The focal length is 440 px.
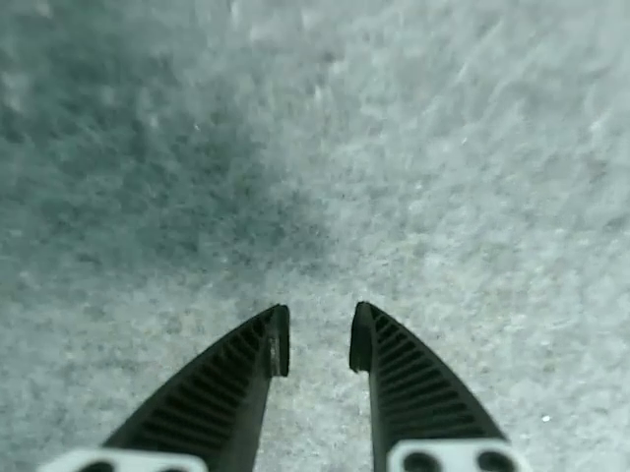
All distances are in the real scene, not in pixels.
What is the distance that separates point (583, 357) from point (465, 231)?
6.1 centimetres

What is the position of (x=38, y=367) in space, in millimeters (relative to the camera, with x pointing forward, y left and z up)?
(146, 95, -43)

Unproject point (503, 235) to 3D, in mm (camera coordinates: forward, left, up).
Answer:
(143, -57, 0)

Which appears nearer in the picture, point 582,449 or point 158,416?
point 158,416

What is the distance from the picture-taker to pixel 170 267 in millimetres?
140

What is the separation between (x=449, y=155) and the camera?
0.14 m

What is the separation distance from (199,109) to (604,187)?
0.13m

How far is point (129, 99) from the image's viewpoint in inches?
5.24

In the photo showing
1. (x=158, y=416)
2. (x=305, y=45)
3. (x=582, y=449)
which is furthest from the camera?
(x=582, y=449)

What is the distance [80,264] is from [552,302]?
0.500 feet

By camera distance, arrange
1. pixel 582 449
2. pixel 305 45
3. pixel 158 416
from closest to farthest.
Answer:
1. pixel 158 416
2. pixel 305 45
3. pixel 582 449

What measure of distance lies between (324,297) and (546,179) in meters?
0.08

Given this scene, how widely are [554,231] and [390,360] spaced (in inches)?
3.02

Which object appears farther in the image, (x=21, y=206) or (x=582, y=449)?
(x=582, y=449)

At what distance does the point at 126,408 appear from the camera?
0.15m

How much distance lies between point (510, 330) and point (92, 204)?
0.14 m

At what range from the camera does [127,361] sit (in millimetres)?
146

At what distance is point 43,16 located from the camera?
13.0cm

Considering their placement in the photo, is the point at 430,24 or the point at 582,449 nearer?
the point at 430,24

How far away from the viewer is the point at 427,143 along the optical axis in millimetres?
138

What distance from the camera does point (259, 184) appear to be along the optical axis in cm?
13.8

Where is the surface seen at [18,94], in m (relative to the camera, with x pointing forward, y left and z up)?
(0.132, 0.092, 0.042)

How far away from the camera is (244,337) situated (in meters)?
0.11
